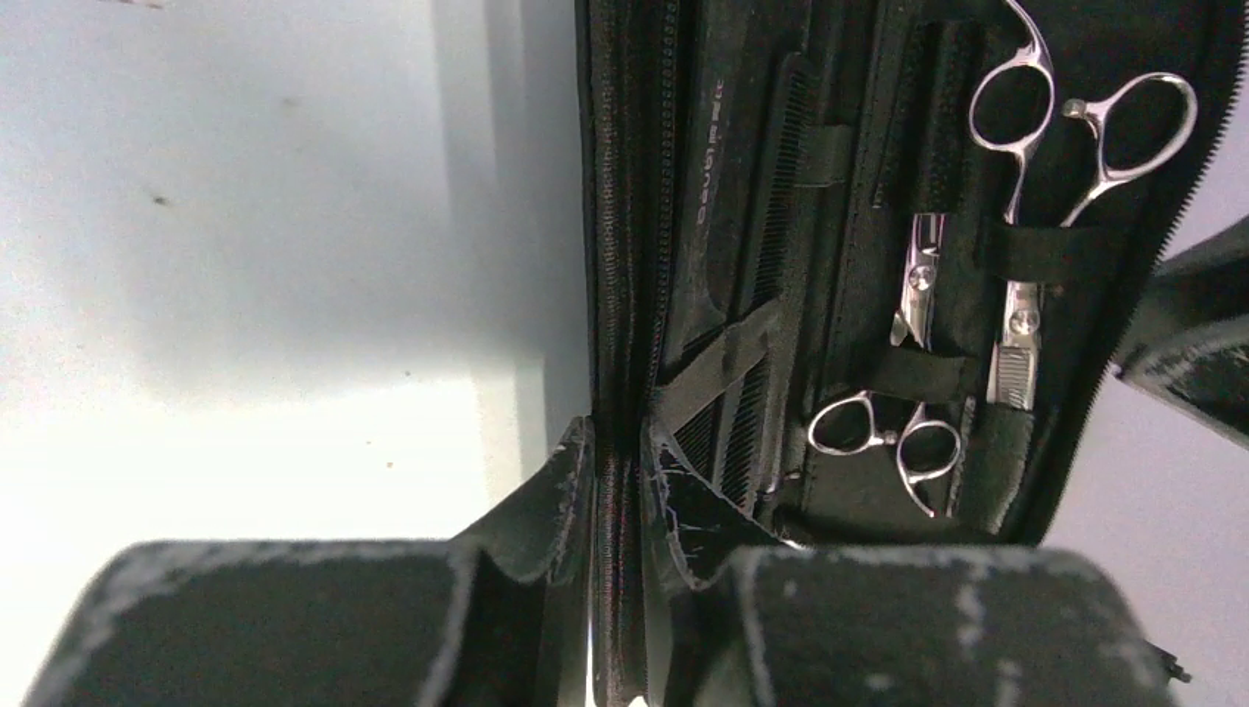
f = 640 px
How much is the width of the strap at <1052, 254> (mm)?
16 mm
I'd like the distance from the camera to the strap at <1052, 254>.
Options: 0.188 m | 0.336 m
0.188 m
